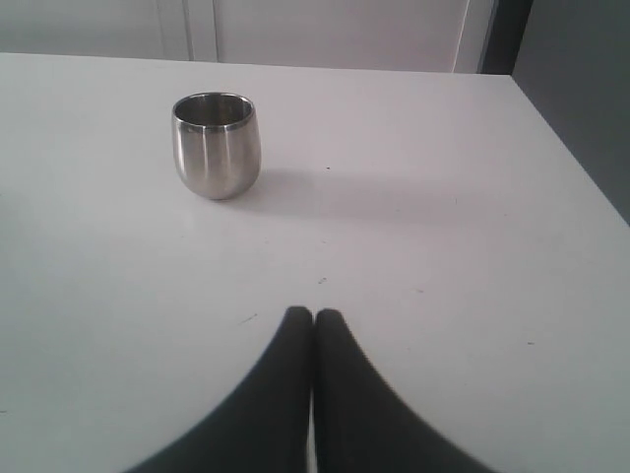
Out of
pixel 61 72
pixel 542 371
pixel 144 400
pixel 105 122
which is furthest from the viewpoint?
pixel 61 72

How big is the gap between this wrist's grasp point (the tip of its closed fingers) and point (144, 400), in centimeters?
19.8

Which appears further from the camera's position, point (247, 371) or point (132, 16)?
point (132, 16)

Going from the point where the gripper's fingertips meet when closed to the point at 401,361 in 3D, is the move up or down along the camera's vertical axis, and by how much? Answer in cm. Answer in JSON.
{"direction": "down", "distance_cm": 5.9}

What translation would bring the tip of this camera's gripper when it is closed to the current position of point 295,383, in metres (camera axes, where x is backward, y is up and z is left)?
(0.037, 0.003, 0.003)

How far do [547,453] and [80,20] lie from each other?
1223 millimetres

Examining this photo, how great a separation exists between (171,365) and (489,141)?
41.3 centimetres

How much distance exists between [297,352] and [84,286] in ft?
0.99

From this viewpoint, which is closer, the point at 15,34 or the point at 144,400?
the point at 144,400

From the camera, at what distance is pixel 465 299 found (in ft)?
1.15

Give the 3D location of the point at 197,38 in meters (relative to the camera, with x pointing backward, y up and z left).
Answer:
(-1.123, 0.406, 0.268)

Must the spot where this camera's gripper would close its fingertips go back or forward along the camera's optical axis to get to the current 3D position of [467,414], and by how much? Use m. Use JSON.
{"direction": "forward", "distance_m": 0.157}

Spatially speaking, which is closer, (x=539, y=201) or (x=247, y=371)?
(x=247, y=371)

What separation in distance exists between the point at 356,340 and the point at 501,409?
0.302 feet

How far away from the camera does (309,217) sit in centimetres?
42.1

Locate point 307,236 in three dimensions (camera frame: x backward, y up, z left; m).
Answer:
(-0.399, -0.018, 0.005)

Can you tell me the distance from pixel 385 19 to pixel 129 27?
0.58 meters

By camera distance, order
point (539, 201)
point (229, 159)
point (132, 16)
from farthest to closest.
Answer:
point (132, 16) > point (539, 201) > point (229, 159)

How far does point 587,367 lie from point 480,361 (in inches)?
2.60

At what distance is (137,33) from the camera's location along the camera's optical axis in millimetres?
1127

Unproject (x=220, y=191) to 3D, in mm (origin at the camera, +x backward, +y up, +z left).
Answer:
(-419, 21, 81)

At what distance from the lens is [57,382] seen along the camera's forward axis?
28.5cm

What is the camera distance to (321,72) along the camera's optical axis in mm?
695

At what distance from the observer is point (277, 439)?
0.215ft

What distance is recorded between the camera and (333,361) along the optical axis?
0.302ft

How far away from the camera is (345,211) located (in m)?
0.43

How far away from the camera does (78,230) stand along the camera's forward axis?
39.8 centimetres
